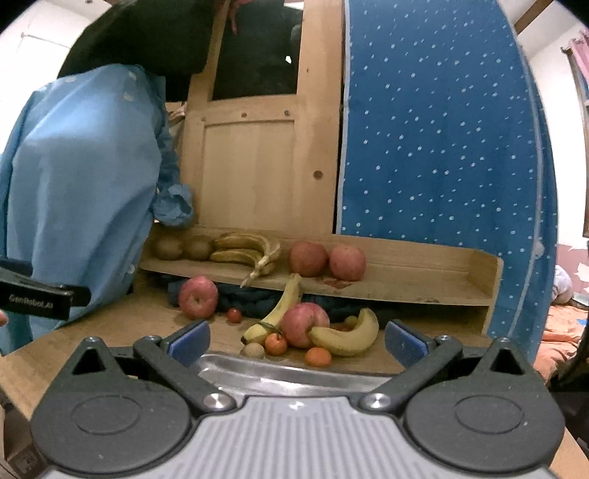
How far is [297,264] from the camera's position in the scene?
46.5 cm

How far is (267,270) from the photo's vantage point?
0.451m

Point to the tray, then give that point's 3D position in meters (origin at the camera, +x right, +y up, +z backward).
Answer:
(295,376), at (-0.002, -0.137, -0.289)

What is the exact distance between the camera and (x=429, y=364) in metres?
0.069

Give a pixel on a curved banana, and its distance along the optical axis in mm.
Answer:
[348, 337], 342 mm

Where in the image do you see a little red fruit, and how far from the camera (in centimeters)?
(234, 315), 42.6 centimeters

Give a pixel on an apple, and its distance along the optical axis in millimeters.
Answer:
[304,324], 345 millimeters

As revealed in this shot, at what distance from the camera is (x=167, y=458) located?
3.4cm

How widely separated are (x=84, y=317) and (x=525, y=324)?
860 millimetres

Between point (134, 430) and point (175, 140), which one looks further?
point (175, 140)

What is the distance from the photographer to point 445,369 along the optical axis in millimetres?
69

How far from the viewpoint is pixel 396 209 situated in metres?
0.504

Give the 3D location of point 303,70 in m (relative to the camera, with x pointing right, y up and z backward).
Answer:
(0.013, 0.379, -0.465)

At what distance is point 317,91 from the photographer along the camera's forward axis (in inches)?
18.61

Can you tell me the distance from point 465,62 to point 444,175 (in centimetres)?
25.8

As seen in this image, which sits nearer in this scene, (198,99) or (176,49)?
(176,49)

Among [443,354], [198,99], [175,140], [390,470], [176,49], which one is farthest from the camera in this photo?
[175,140]

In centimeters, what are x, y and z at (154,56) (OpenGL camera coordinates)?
(-30.1, 41.9, -40.0)

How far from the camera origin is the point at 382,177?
49.0cm

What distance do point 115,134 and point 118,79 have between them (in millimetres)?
142

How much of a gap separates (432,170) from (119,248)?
1.977 ft
